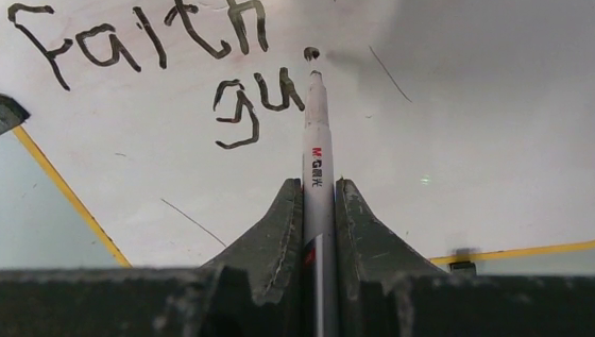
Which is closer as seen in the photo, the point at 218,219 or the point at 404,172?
the point at 404,172

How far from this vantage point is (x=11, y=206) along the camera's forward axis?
36.2 cm

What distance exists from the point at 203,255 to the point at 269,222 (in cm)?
19.1

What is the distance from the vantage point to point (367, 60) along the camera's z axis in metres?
0.183

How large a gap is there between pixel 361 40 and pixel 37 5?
0.128 meters

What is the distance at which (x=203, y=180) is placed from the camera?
24.0 cm

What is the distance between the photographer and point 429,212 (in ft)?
0.798

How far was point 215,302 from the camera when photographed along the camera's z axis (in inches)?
1.56

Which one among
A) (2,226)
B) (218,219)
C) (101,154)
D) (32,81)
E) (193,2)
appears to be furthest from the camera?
(2,226)

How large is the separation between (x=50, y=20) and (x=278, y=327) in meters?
0.173

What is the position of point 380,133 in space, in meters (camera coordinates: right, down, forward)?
(0.039, -0.016, 0.209)

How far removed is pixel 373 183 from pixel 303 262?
0.436 feet

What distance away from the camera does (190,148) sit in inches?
8.84

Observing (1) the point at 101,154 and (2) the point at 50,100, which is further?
(1) the point at 101,154

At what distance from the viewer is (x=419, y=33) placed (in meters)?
0.173

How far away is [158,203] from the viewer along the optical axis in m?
0.254

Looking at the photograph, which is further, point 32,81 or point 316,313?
point 32,81

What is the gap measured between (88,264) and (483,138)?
28.6 cm

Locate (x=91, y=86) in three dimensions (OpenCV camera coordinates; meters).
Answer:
(-0.090, -0.036, 0.204)

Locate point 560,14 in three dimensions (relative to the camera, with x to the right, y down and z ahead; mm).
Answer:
(99, -58, 162)

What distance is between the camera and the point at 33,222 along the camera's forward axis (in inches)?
14.06

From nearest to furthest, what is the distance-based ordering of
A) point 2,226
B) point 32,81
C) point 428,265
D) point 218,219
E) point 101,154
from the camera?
point 428,265
point 32,81
point 101,154
point 218,219
point 2,226

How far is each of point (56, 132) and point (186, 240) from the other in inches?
3.67
